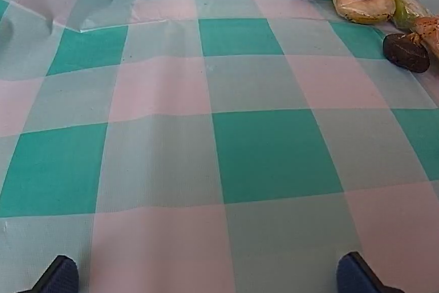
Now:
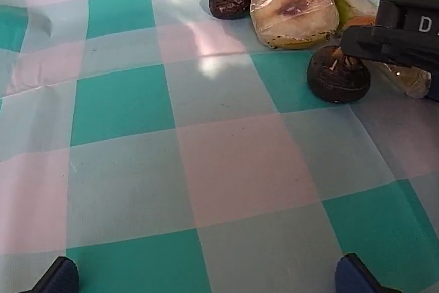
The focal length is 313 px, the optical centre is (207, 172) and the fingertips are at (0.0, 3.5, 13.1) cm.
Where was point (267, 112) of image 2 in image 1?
[347, 57]
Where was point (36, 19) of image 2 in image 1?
out of view
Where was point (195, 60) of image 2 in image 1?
[290, 19]
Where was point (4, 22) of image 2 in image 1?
out of view
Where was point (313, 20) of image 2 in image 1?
[377, 4]
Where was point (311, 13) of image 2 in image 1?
out of view
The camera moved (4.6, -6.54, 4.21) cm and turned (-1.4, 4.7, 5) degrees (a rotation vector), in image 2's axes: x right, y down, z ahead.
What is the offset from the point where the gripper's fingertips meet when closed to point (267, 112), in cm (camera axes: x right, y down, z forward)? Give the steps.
In image 1: (347, 57)
Lens distortion: too large to triangulate
Depth by eye ≈ 16.4 cm
Right of the camera = (x − centre x) × depth ÷ focal length = (267 − 207) × 16.4 ÷ 313 = 3.1 cm
Down from the camera = (y − centre y) × depth ÷ focal length = (112 − 172) × 16.4 ÷ 313 = -3.1 cm
From the fingertips = (right, down, depth) − fingertips = (3.1, -3.1, 16.4) − (0.0, 3.5, 13.1) = (3.1, -6.6, 3.3) cm
Between the fingers? no
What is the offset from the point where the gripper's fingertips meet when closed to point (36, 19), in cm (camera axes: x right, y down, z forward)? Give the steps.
In image 1: out of view, so can't triangulate
Depth by eye ≈ 21.0 cm
Right of the camera ≈ -14.3 cm
Down from the camera ≈ -12.7 cm
From the fingertips = (right, down, depth) − fingertips = (-14.3, -12.7, 21.0) − (0.0, 3.5, 13.1) = (-14.3, -16.2, 7.9) cm
Between the fingers? no
